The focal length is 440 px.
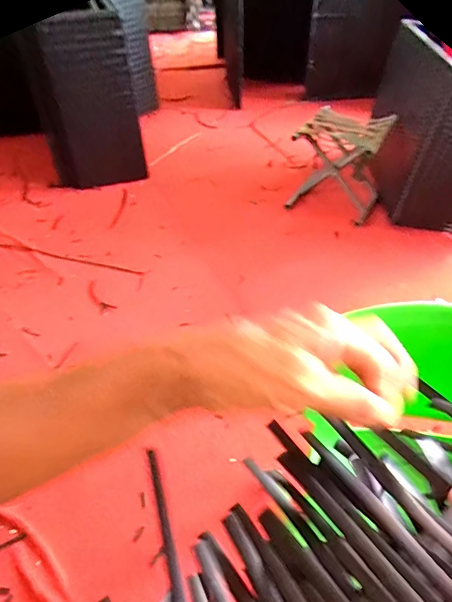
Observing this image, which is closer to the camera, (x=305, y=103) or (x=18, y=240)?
(x=18, y=240)

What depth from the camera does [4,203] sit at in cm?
199.7

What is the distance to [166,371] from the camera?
0.241 m

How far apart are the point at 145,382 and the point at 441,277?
4.724ft

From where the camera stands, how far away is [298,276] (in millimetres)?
1590

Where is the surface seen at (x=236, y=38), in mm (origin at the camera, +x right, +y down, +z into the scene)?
(54, -1384, 2331)

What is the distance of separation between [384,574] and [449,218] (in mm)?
1465

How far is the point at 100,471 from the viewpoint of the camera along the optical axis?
2.971 ft

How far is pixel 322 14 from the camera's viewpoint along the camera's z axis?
2.320 m

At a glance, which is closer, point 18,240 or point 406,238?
point 406,238

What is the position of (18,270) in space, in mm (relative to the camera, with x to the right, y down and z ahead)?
(-701, -102, 1497)

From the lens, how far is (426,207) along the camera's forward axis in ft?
4.795

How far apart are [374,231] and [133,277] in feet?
2.845

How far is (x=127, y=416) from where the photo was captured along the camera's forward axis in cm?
25.5

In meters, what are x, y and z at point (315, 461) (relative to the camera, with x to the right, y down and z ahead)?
(0.055, 0.098, 0.270)

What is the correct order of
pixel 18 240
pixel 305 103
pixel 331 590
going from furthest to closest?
pixel 305 103
pixel 18 240
pixel 331 590

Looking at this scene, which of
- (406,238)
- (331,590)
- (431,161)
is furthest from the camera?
(406,238)

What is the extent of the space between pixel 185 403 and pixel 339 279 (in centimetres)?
139.7

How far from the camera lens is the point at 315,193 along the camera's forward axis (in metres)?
1.691

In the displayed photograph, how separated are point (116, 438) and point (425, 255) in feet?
4.844

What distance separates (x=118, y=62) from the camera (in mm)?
1691

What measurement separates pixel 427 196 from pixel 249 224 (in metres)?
0.616

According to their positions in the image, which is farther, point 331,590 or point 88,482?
point 88,482
